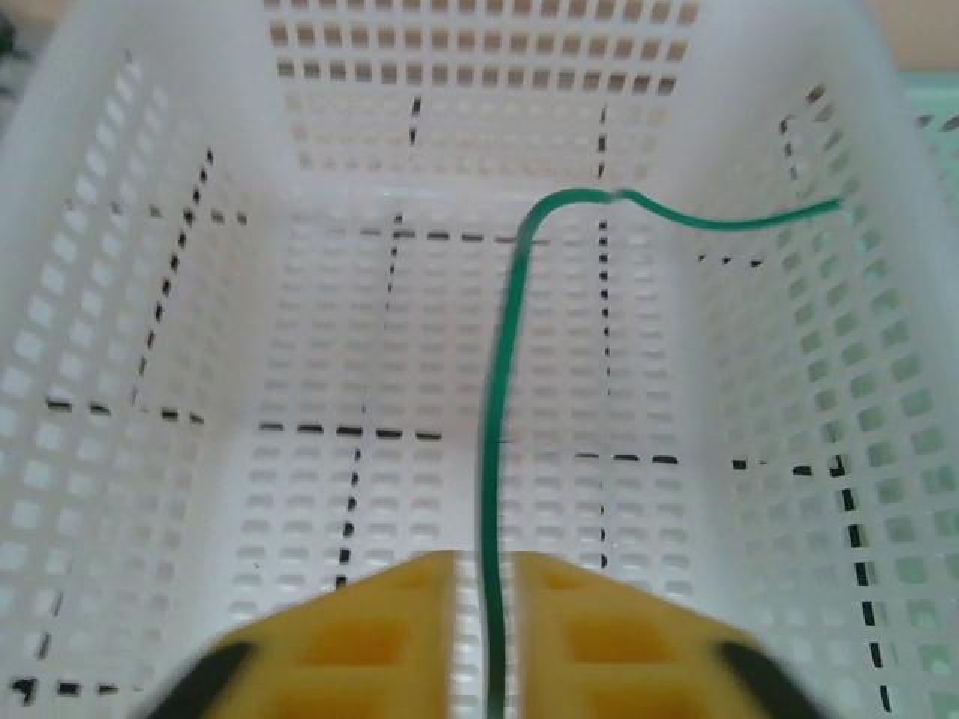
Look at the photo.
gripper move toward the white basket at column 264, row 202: Left by 10 cm, up by 2 cm and forward by 20 cm.
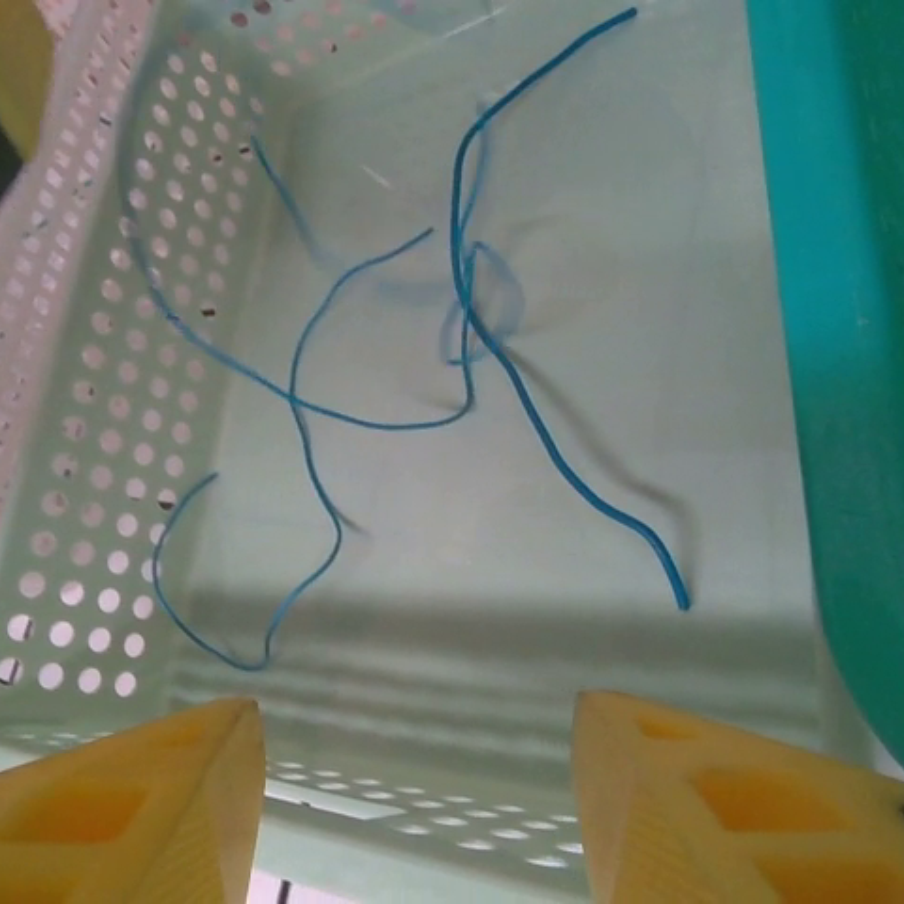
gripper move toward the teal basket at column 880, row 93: Right by 8 cm, up by 7 cm and forward by 8 cm.
